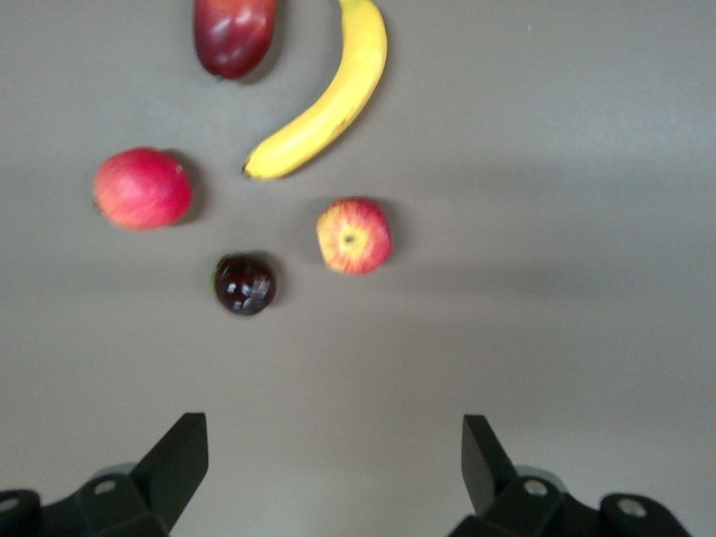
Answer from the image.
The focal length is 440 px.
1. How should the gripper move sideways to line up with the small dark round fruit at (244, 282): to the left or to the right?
left
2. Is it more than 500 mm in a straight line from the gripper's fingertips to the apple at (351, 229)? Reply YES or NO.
NO.
